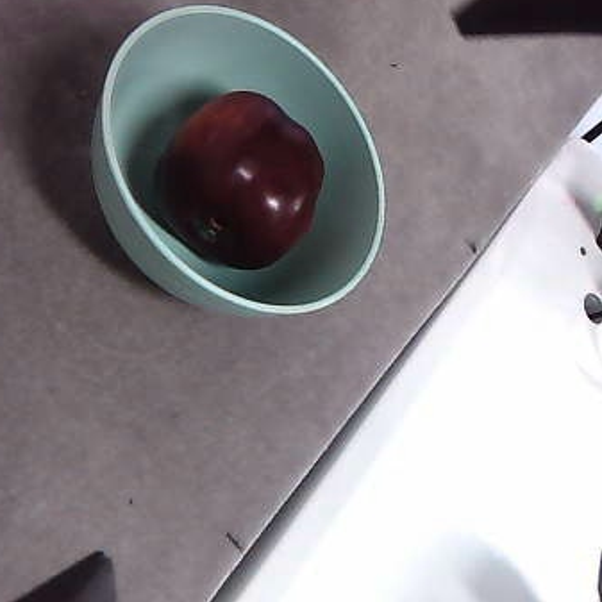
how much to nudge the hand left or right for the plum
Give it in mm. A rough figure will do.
left 45
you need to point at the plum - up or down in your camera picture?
up
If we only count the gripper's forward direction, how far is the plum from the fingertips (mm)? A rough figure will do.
208
